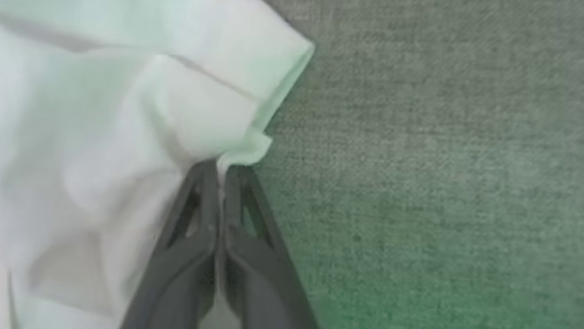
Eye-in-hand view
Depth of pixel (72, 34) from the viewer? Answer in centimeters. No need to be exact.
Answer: Approx. 10 centimeters
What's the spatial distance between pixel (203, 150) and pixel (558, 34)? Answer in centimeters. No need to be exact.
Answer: Approx. 8 centimeters
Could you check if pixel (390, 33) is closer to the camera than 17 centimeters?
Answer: Yes
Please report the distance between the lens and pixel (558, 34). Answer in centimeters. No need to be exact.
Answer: Approx. 11 centimeters
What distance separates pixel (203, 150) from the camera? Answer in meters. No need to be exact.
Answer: Approx. 0.10 meters
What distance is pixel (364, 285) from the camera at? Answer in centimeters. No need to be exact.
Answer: Approx. 11 centimeters
